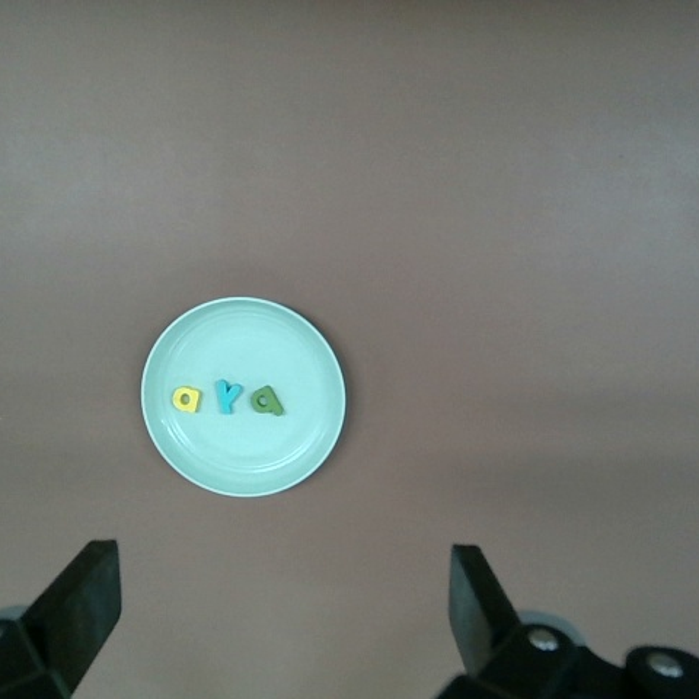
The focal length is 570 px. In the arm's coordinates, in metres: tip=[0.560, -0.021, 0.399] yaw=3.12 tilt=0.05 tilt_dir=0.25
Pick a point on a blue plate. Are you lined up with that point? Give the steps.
Blue plate: pixel (251, 440)
Spot straight below the gripper: (330, 363)
Gap right in the picture: about -0.080 m
Gap up in the picture: about -0.081 m
Picture right, in the arm's axes = (cos(yaw), sin(yaw)) = (cos(3.12), sin(3.12)) = (-1.000, 0.022)
Picture up, in the arm's axes = (-sin(yaw), cos(yaw)) = (-0.022, -1.000)
Move = gap right * picture right + gap up * picture up = -0.080 * (-1.000, 0.022) + (-0.081) * (-0.022, -1.000) = (0.082, 0.079) m
Target = tip + move = (0.560, -0.021) + (0.082, 0.079) = (0.642, 0.058) m
Distance to move = sqrt(0.082^2 + 0.079^2) = 0.114 m
Lined up (within 0.02 m)? 0.114 >= 0.02, so no
